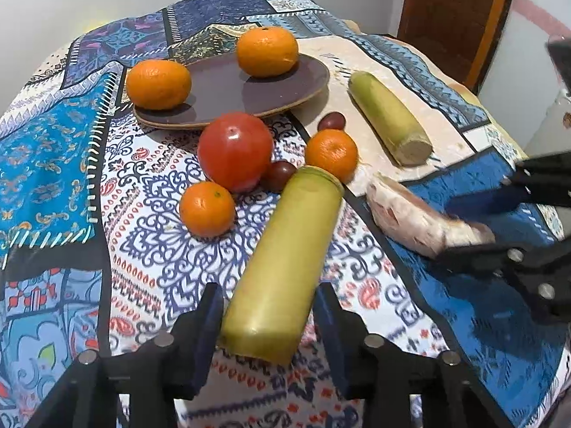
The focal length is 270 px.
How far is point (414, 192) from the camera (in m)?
0.173
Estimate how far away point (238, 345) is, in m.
0.098
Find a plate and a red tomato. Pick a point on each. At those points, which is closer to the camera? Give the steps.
Plate: pixel (222, 89), depth ≈ 24.7 cm
Red tomato: pixel (235, 147), depth ≈ 14.4 cm
Compare the depths: 14.4 < 24.7
Answer: red tomato
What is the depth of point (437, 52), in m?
1.380
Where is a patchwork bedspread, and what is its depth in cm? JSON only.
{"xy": [66, 249], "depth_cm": 15.2}
